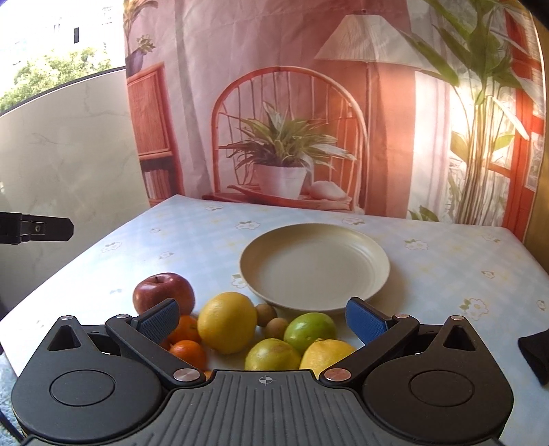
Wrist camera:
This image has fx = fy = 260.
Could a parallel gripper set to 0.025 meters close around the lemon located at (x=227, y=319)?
No.
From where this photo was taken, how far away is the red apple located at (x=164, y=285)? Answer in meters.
0.248 meters.
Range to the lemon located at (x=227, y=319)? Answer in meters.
0.214 meters.
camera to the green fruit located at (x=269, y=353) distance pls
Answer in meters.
0.185 meters.
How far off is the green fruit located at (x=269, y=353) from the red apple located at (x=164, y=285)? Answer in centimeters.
13.0 centimeters.
